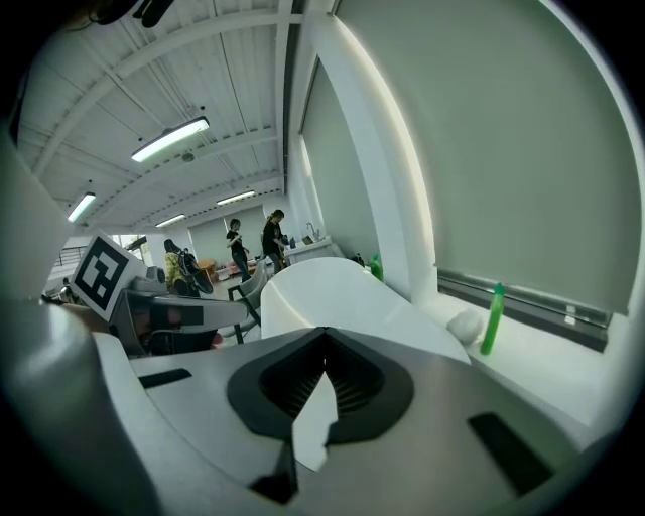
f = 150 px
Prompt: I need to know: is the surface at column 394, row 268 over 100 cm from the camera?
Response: no

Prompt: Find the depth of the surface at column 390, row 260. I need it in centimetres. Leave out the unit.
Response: 71.0

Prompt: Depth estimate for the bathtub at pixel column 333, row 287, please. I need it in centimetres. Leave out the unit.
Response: 113.8

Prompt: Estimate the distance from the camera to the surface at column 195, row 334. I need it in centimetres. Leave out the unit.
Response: 11.9

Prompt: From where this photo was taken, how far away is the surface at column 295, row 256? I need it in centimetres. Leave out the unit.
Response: 145.3

